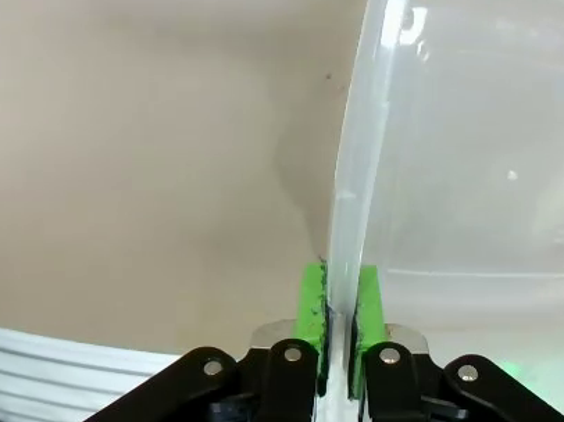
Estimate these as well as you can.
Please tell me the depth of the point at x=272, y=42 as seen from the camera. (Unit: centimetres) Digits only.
18.1
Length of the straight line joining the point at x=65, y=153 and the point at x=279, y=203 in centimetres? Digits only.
9.1
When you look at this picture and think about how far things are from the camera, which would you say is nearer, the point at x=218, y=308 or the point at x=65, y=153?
point at x=65, y=153
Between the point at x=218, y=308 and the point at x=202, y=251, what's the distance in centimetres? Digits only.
3.2
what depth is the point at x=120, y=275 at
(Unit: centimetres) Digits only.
21.9
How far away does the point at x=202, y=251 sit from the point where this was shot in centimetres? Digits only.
21.9
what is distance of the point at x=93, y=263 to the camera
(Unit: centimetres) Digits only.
21.4
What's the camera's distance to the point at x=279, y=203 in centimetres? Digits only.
21.2
